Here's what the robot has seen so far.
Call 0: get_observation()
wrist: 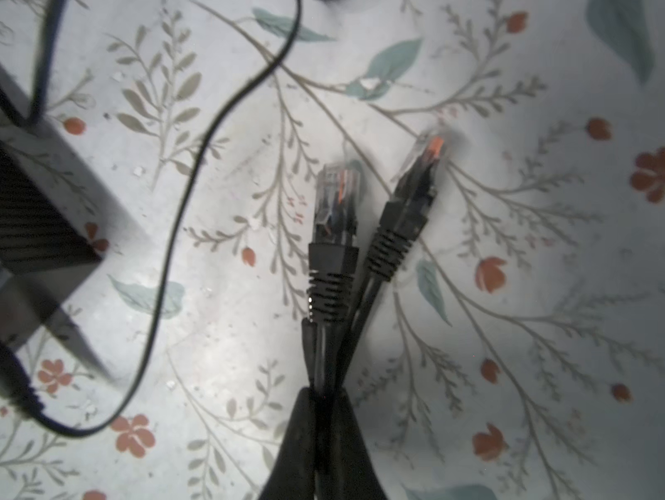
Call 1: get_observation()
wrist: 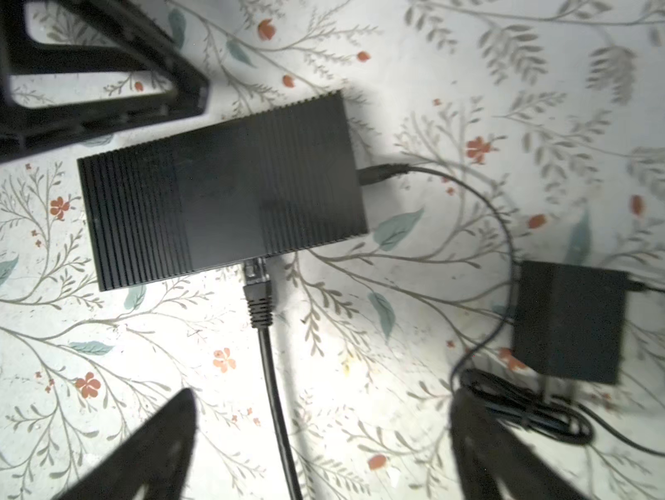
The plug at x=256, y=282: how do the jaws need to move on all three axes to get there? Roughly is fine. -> Left 4 cm, up 0 cm, forward 7 cm
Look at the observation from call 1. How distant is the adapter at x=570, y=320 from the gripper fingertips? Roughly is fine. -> Approximately 12 cm
